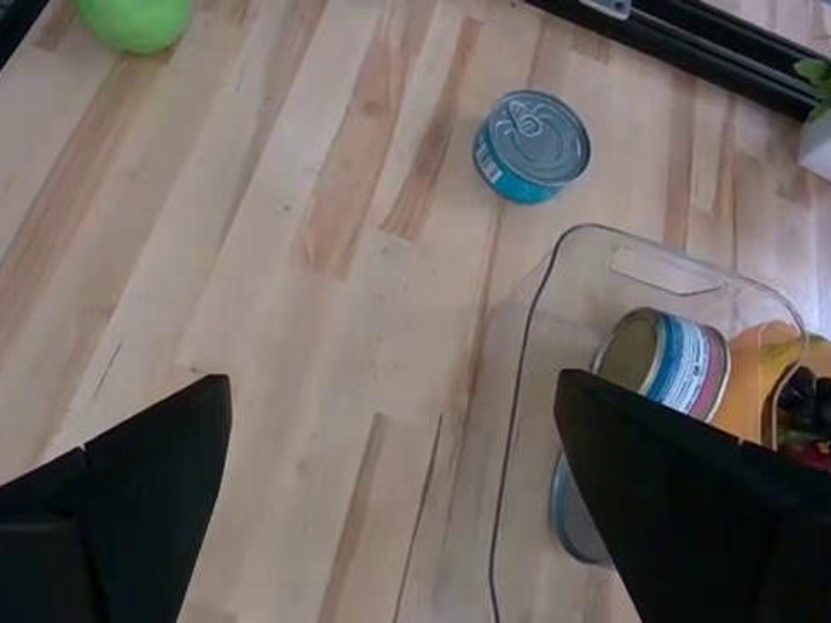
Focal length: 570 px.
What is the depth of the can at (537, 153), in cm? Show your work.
Physical size ≈ 7.9 cm
Edges: (493, 109), (566, 183)
Size in the image = √((566 − 493)² + (183 − 109)²) = 104 px
Distance from the camera = focal length × physical size ÷ size in the image = 570 × 7.9 ÷ 104 = 43.3 cm
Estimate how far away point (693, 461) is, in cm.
7.0
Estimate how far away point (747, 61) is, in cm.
54.1
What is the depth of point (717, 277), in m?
0.345
